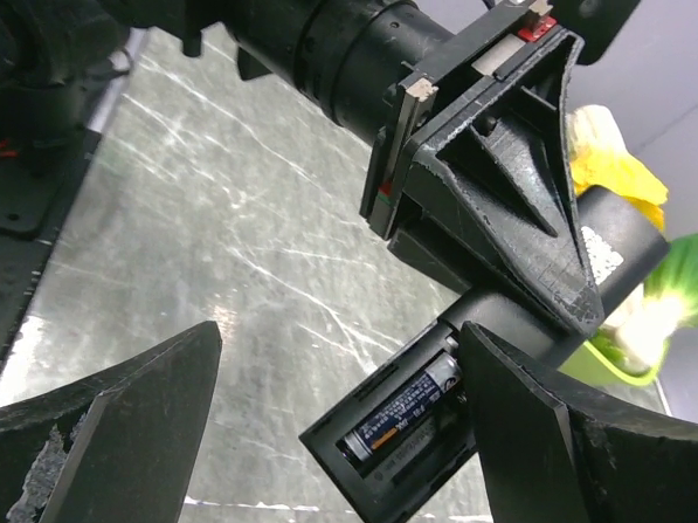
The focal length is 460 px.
Question: Which way is the dark battery @ (413, 400) from the gripper, left or right?
Answer: right

